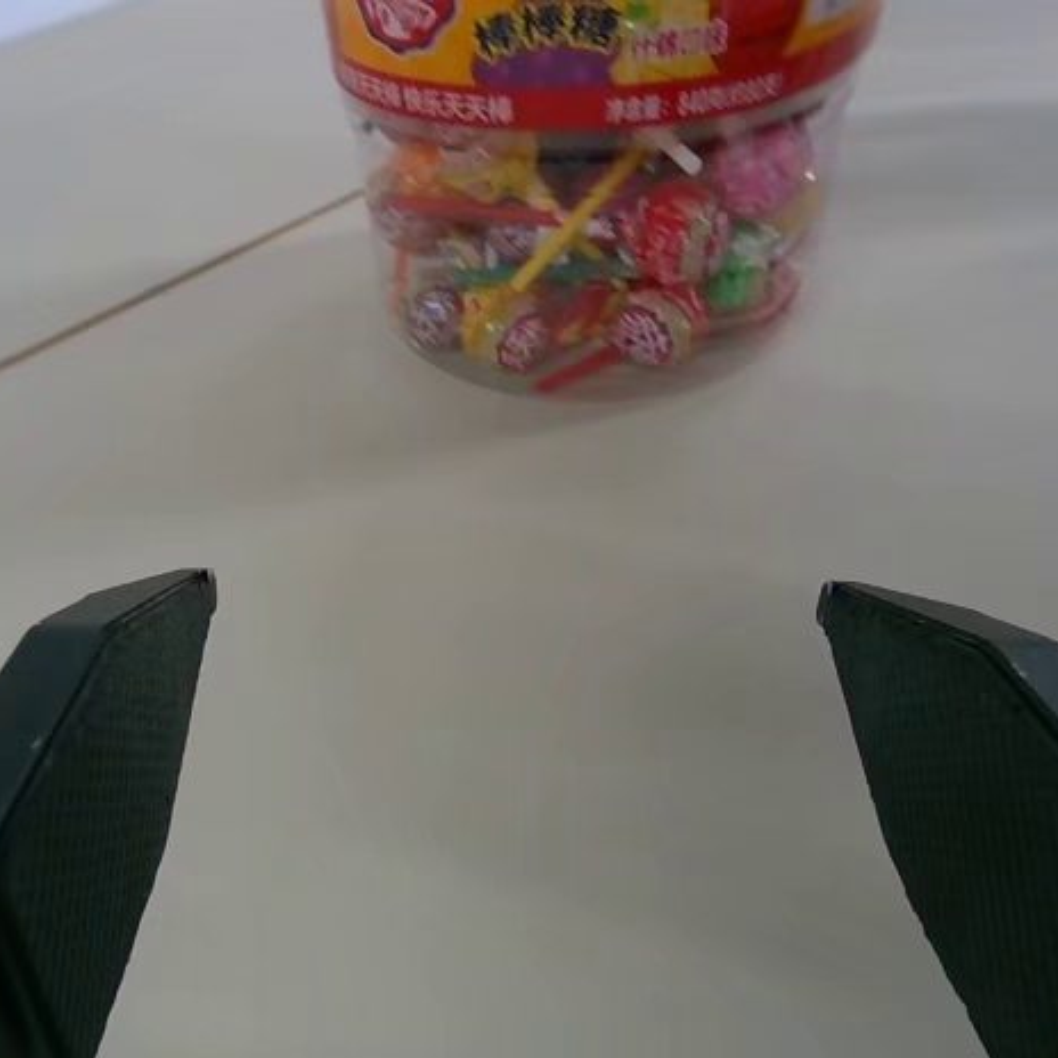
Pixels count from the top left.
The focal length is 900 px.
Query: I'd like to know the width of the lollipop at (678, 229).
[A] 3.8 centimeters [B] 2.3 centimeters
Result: [B] 2.3 centimeters
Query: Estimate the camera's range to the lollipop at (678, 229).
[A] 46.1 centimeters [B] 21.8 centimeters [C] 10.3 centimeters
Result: [B] 21.8 centimeters
